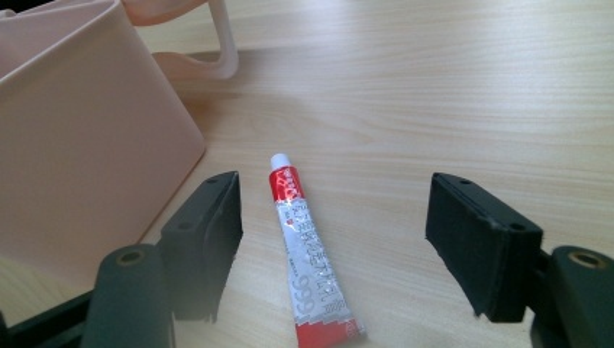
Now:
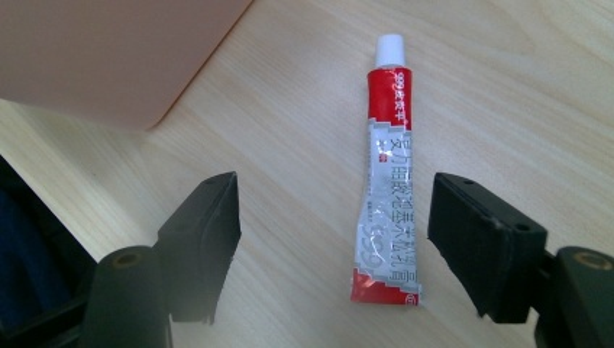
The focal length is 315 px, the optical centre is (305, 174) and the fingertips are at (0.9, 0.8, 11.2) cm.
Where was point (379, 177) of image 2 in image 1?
[291, 236]
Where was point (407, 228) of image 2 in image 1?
[323, 263]
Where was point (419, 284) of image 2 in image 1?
[352, 310]
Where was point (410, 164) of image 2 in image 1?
[311, 220]
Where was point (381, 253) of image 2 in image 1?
[311, 296]
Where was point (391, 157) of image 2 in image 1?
[295, 219]
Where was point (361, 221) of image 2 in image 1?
[290, 279]
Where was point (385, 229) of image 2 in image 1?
[309, 275]
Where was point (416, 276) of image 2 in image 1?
[345, 302]
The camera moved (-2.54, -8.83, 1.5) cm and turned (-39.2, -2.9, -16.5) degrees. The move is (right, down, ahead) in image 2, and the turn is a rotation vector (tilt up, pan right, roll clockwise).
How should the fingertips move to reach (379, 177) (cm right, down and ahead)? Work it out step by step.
Same point in image 1: (291, 236)
Lens distortion: small
With the camera's turn undone = (291, 236) rotated by (39.2, 2.9, 16.5) degrees = (322, 4)
Shift in y = 4 - 177 = -173 px
Pixels from centre = 4 - 174 = -170 px
Depth = (focal length · move down - pixels from centre · move ahead) / shift = (315 · (-8.83) - (-170) · 1.5) / (-173) = (-2781.45 - (-255)) / (-173) = -2526.45 / (-173) = 14.6 cm
Right of the camera = (x - centre x) · depth / focal length = (379 - 305) · 14.6 / 315 = 3.4 cm
Down from the camera = (y - centre y) · depth / focal length = (177 - 174) · 14.6 / 315 = 0.1 cm
From the fingertips = (right, down, depth) - fingertips = (3.4, 0.1, 14.6) - (0.9, 0.8, 11.2) = (2.5, -0.7, 3.4) cm
Would closing now pinch that exact spot? no
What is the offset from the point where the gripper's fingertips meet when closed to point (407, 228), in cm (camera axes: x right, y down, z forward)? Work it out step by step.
Same point in image 1: (323, 263)
Lens distortion: small
With the camera's turn undone = (323, 263) rotated by (39.2, 2.9, 16.5) degrees = (346, 45)
Shift in y = 45 - 228 = -183 px
Pixels from centre = 45 - 174 = -129 px
Depth = (focal length · move down - pixels from centre · move ahead) / shift = (315 · (-8.83) - (-129) · 1.5) / (-183) = (-2781.45 - (-193.5)) / (-183) = -2587.95 / (-183) = 14.1 cm
Right of the camera = (x - centre x) · depth / focal length = (407 - 305) · 14.1 / 315 = 4.6 cm
Down from the camera = (y - centre y) · depth / focal length = (228 - 174) · 14.1 / 315 = 2.4 cm
From the fingertips = (right, down, depth) - fingertips = (4.6, 2.4, 14.1) - (0.9, 0.8, 11.2) = (3.7, 1.6, 2.9) cm
Would closing now pinch that exact spot? no
